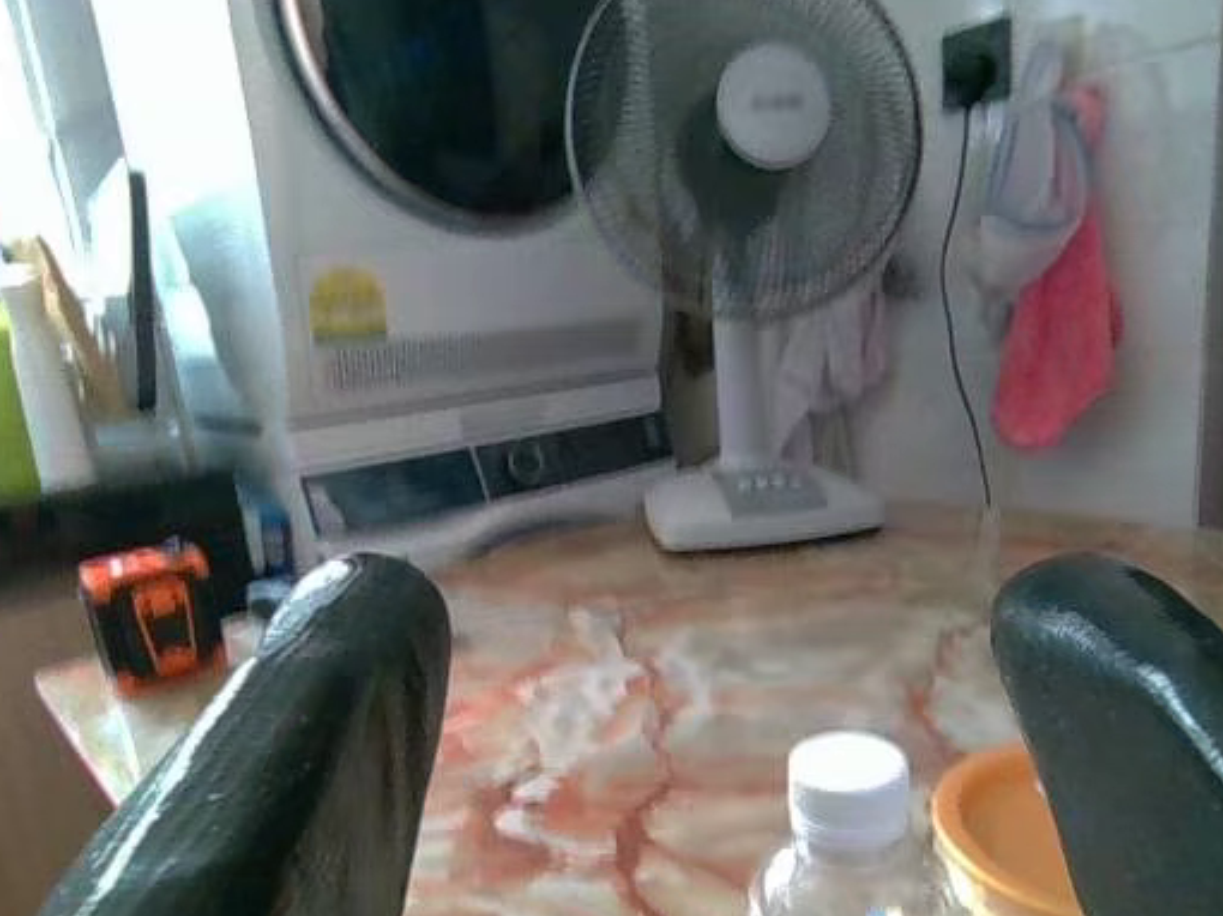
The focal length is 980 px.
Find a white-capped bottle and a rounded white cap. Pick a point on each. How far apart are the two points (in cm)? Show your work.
White-capped bottle: pixel (850, 902), depth ≈ 24.7 cm
Rounded white cap: pixel (850, 778), depth ≈ 24.7 cm
Gap in the image plane ≈ 3.1 cm
Depth gap = 24.7 - 24.7 = 0.0 cm
Total distance = √(gap in the image plane² + depth gap²) = √(3.1² + 0.0²) = 3.1 cm
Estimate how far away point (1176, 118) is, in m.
0.96
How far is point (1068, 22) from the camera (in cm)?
101.4
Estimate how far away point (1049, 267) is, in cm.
106.2
